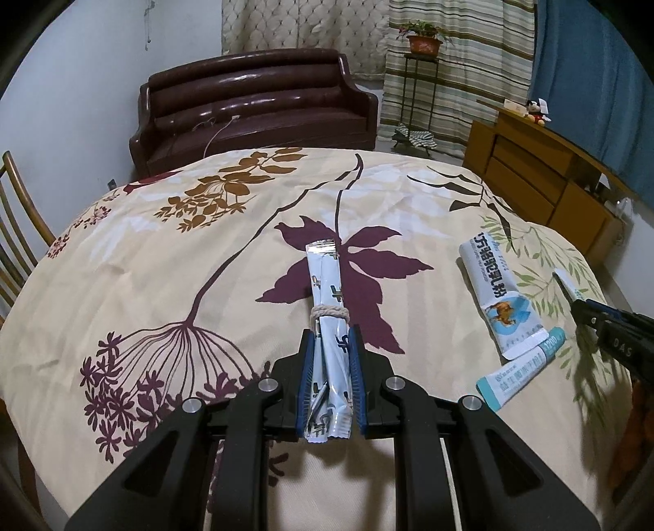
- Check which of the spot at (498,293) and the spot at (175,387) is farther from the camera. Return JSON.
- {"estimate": "spot at (498,293)"}
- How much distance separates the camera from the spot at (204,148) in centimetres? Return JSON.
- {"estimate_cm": 136.1}
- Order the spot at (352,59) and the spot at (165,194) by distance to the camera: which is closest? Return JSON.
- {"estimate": "spot at (165,194)"}
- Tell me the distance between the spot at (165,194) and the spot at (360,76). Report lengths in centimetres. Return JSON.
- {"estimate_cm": 254.4}
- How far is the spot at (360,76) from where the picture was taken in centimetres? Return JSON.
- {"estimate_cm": 192.1}
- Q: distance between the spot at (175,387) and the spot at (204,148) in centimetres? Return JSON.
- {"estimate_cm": 170.7}
